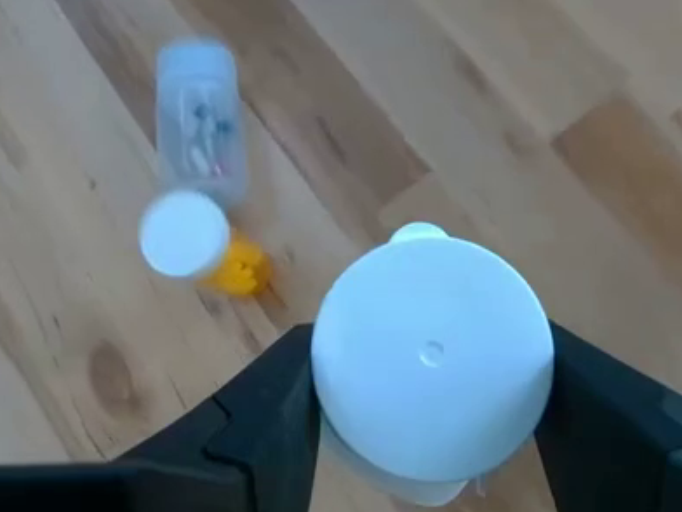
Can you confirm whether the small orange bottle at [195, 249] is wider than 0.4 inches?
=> Yes
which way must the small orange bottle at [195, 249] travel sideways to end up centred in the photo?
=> Right
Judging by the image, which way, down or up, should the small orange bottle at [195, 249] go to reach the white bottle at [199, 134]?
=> Up
